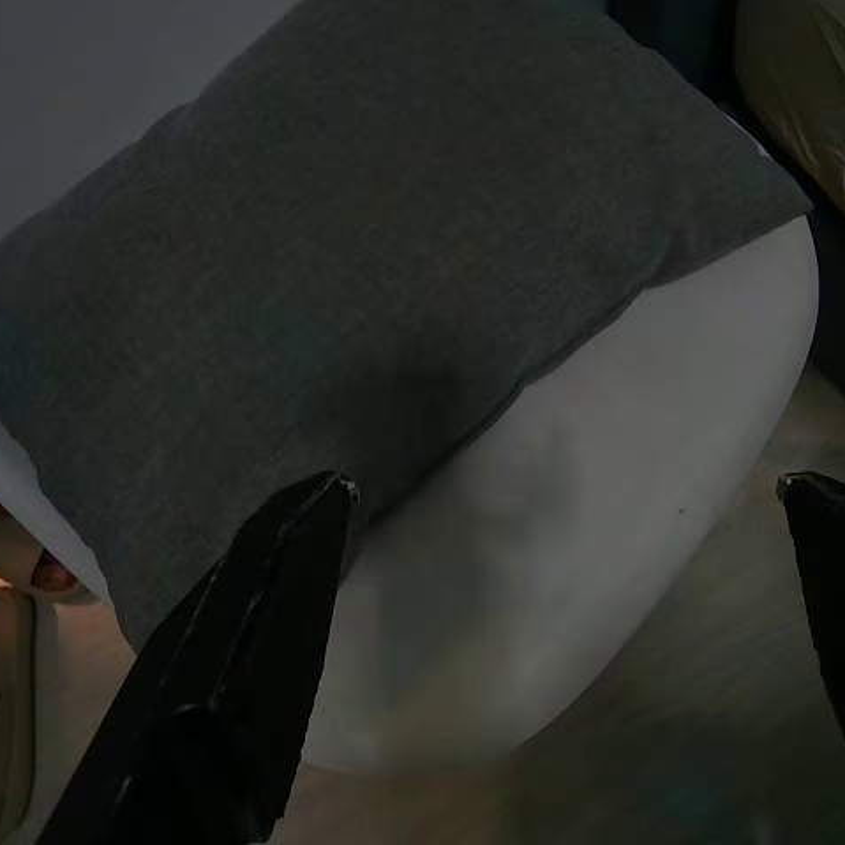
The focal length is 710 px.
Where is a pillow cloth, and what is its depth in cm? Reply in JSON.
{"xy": [330, 263], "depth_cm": 31.0}
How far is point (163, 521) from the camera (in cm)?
30.4
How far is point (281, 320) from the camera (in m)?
0.306
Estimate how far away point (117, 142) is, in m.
0.376
